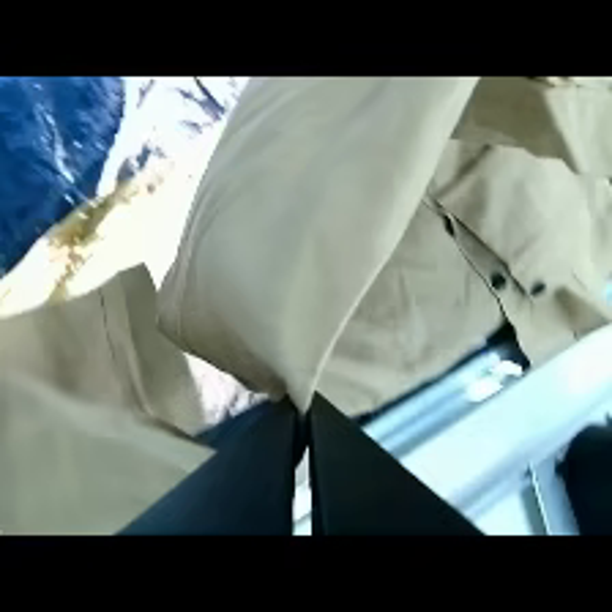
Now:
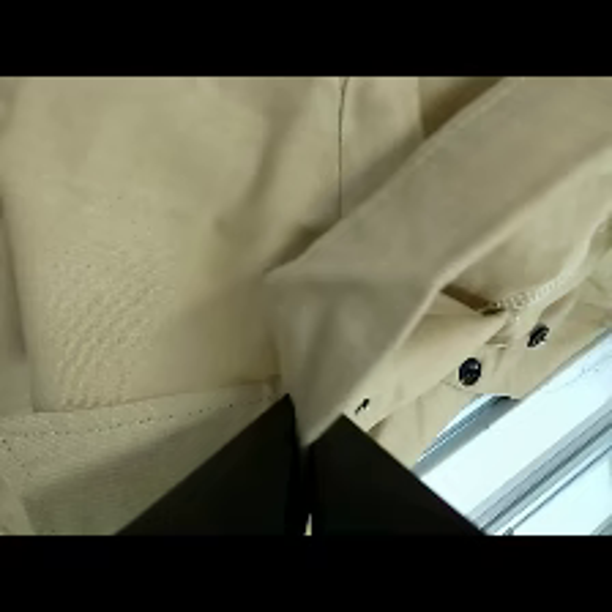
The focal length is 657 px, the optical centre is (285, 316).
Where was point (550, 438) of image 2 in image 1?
[459, 481]
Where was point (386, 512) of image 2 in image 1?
on the gripper
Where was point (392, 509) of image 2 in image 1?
on the gripper
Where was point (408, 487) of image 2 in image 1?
on the gripper
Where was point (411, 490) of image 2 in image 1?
on the gripper
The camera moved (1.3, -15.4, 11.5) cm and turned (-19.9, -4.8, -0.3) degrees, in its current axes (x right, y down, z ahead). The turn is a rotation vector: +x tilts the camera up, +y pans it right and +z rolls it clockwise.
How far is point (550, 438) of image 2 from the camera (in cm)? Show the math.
In image 1: (459, 481)
Lens distortion: small
Corrected for the turn = (459, 481) rotated by (19.9, 4.8, 0.3) degrees = (514, 251)
Parallax in y = 251 − 438 = -187 px
Pixels from centre = 251 − 316 = -65 px
Depth = (focal length × move down − pixels from centre × move ahead) / parallax = (657 × (-15.4) − (-65) × 11.5) / (-187) = (-10117.8 − (-747.5)) / (-187) = -9370.3 / (-187) = 50.1 cm
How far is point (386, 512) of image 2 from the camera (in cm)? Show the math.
In image 1: it moves with the camera, so can't triangulate
Depth ≈ 12.3 cm
